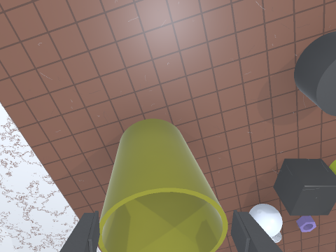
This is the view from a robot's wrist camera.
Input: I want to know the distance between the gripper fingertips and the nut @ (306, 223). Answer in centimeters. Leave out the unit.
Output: 24.3
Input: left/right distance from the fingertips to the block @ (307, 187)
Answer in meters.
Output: 0.124 right
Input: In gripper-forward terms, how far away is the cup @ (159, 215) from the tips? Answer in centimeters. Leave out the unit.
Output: 7.8
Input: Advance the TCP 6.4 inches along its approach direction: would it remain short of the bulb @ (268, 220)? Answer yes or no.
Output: No.
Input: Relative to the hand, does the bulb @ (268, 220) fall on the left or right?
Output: right
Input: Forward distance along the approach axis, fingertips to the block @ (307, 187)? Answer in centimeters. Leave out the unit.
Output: 9.5
